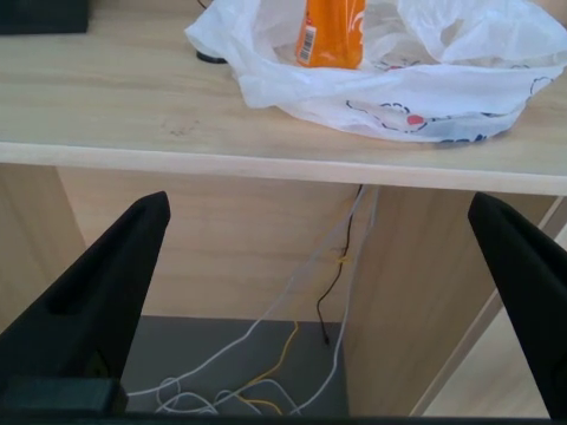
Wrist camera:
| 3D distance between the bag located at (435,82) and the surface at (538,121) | 14 centimetres |
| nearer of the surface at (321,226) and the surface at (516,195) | The surface at (516,195) |
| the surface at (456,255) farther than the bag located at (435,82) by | 19 centimetres |
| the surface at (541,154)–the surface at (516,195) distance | 5 centimetres |
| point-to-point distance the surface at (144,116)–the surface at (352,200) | 62 centimetres |
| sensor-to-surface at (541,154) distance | 32 centimetres |
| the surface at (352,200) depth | 88 centimetres |
